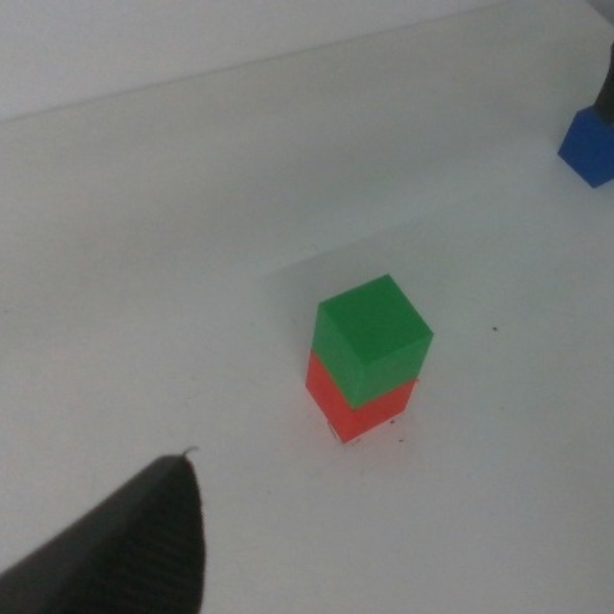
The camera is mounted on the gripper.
To line up with the green cube, the gripper must shift left.
The green cube lies ahead of the gripper tips, along the gripper axis, by 12.0 in.
